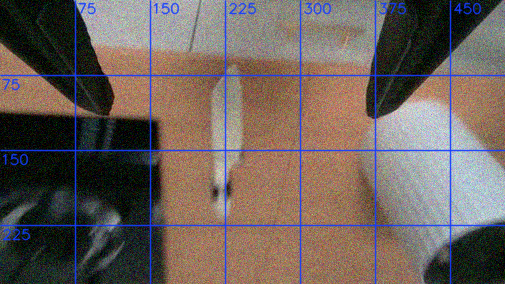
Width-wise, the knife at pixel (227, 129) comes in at 44 millimetres.
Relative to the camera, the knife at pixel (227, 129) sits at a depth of 458 millimetres.
